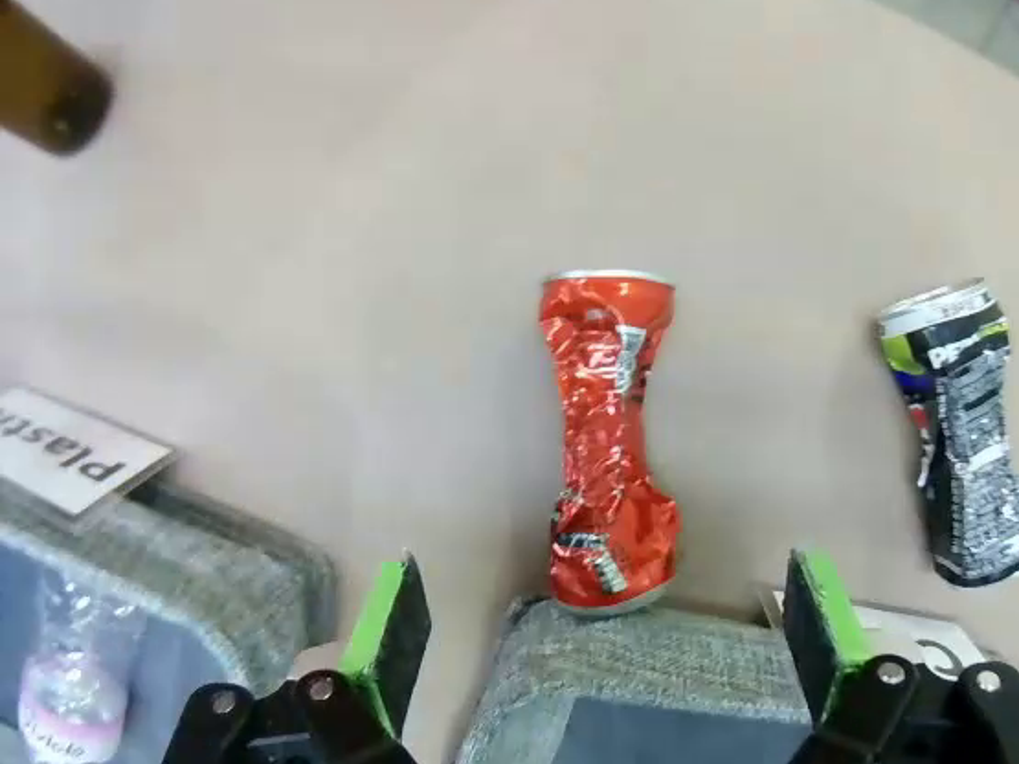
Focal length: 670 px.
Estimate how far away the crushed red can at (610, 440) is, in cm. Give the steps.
Physical span: about 12.2 cm
Opposite edges: (605, 271), (616, 613)
Span in pixels = sqrt((616 - 605)^2 + (613 - 271)^2) = 342 px
Depth = focal length * physical span / span in pixels = 670 * 12.2 / 342 = 23.9 cm
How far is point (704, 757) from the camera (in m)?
0.28
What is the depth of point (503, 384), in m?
0.28
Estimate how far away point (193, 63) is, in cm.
26.7
